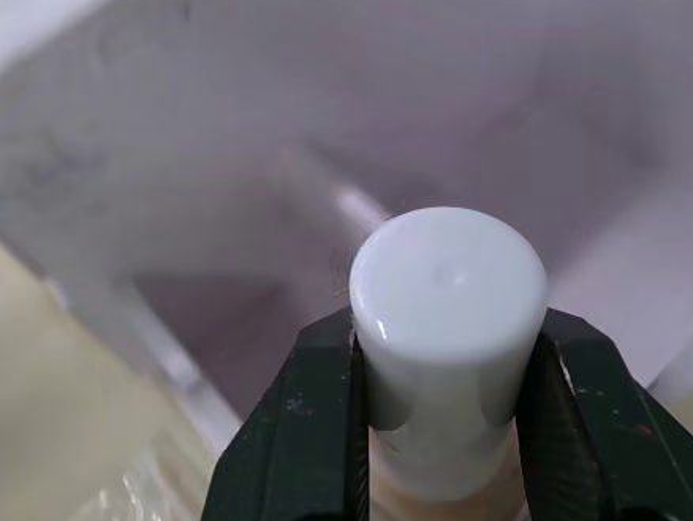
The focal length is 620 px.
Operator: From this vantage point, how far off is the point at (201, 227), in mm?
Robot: 159 millimeters.
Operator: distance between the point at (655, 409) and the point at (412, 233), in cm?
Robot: 3.7 centimeters.
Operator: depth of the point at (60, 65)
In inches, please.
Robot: 4.4 inches.
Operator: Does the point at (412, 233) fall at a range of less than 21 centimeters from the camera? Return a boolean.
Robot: True
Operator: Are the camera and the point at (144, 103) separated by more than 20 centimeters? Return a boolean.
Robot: False
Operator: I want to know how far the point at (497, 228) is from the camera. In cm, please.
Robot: 8.2 centimeters.
